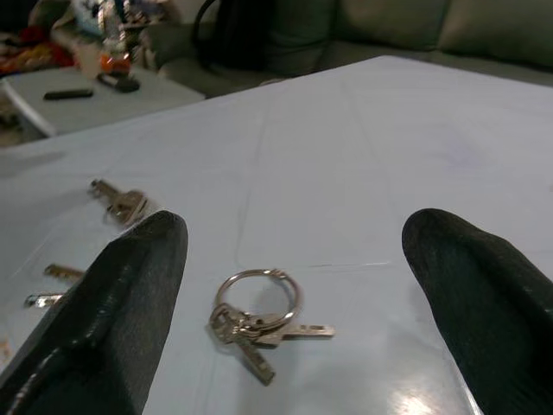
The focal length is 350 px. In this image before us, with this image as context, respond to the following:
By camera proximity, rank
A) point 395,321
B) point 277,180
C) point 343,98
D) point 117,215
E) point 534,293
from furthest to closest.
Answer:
point 343,98
point 277,180
point 117,215
point 395,321
point 534,293

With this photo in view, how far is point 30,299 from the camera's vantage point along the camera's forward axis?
174mm

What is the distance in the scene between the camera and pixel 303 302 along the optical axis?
181 mm

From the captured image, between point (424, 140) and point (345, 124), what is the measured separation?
0.09 meters

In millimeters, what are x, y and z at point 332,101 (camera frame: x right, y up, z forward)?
(71, 133, 459)

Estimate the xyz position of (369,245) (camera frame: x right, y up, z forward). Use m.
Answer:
(0.058, -0.027, 0.221)

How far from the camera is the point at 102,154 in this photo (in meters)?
0.30

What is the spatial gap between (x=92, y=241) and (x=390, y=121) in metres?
0.34

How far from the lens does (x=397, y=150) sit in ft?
1.12

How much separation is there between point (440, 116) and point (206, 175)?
1.015 feet

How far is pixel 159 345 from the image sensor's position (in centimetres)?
7.8

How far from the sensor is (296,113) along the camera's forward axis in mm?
412

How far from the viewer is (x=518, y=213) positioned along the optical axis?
263 mm

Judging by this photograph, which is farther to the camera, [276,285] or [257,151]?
[257,151]

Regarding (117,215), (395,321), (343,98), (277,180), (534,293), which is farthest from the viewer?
(343,98)

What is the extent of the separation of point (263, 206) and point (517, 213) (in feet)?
0.62

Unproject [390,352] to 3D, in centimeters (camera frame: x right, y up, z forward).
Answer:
(5.2, -6.8, 16.0)

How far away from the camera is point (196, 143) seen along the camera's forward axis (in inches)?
13.08

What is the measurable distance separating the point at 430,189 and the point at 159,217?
0.25 m

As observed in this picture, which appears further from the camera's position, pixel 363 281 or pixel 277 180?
pixel 277 180

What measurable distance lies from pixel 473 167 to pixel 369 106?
166 mm

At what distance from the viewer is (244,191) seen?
267 millimetres

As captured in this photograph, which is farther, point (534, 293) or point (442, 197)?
point (442, 197)
